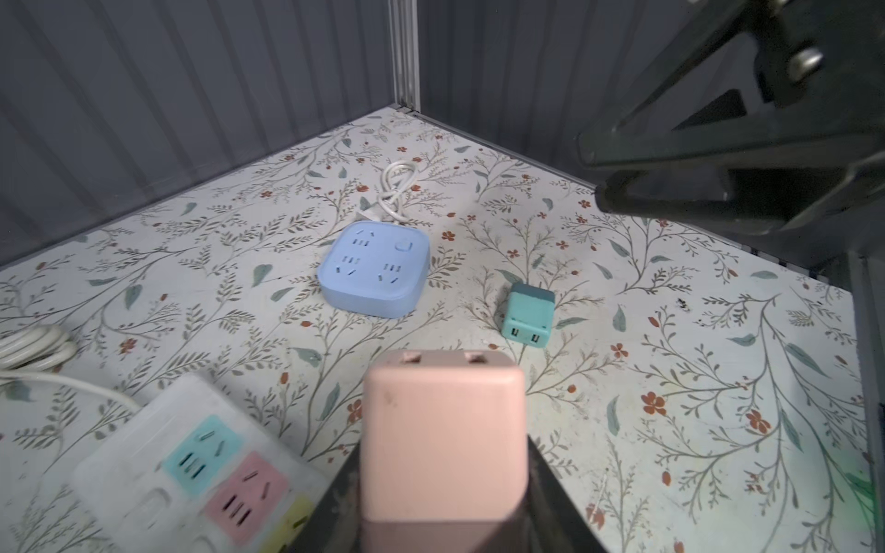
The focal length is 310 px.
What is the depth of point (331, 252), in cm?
30.9
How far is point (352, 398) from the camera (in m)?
0.247
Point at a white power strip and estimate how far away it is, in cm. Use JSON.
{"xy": [191, 482], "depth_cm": 18.3}
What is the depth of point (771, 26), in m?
0.097
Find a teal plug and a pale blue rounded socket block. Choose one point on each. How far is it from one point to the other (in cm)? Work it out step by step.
Teal plug: at (527, 325), depth ~ 26.5 cm
Pale blue rounded socket block: at (373, 269), depth ~ 29.6 cm
Gap in the image plane ~ 14.5 cm
Depth gap = 29.6 - 26.5 = 3.1 cm
Straight-line distance = sqrt(gap in the image plane**2 + depth gap**2) = sqrt(14.5**2 + 3.1**2) = 14.8 cm
